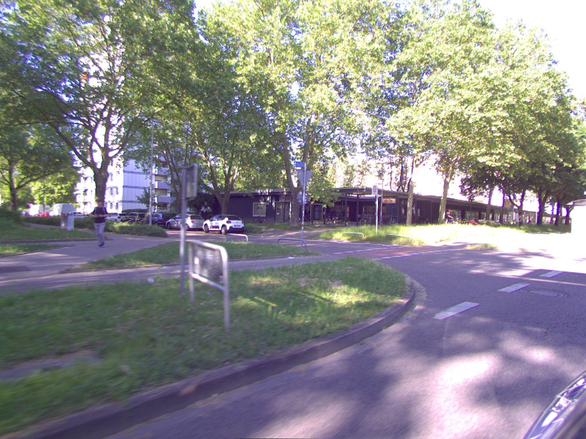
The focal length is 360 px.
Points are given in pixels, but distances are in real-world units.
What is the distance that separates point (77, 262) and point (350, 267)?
24.0 feet

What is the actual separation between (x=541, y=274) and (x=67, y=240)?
17339mm

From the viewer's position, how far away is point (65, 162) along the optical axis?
48.0 m

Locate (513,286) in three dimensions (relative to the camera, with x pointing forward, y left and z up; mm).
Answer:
(7998, -4684, -1374)

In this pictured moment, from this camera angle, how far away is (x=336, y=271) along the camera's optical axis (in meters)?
8.03

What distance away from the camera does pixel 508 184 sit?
47.6 m

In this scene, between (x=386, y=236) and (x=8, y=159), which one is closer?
(x=386, y=236)

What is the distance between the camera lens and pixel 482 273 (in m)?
9.53

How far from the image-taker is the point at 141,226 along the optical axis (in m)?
22.2

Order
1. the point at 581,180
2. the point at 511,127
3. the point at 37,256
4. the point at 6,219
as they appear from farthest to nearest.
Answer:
the point at 581,180
the point at 511,127
the point at 6,219
the point at 37,256

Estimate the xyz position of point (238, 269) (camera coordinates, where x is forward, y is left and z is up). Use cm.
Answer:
(837, 125, -111)

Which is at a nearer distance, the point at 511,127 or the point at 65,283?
the point at 65,283

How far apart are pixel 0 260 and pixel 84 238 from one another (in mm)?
6881

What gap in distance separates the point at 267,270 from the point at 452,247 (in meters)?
11.7

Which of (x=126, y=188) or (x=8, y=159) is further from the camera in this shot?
(x=126, y=188)

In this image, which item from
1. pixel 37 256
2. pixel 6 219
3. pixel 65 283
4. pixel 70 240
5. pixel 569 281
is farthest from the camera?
pixel 6 219

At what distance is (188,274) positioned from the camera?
7.82m

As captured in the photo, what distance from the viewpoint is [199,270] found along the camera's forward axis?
30.3ft

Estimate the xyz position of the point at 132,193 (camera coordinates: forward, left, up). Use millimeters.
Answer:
(68960, 31222, 4901)

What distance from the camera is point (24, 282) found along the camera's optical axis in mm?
6930

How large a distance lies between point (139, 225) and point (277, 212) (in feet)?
72.4

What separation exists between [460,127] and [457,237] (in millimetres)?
14258

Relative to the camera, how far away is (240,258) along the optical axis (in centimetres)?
1148
